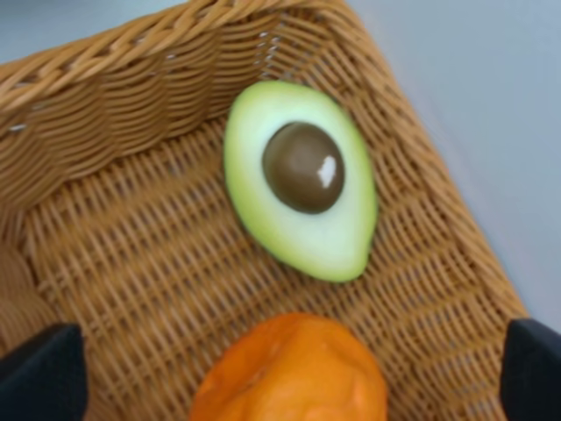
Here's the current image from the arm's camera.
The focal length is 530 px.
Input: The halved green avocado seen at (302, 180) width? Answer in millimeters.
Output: 60 mm
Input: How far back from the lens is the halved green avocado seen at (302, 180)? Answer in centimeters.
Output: 19.9 cm
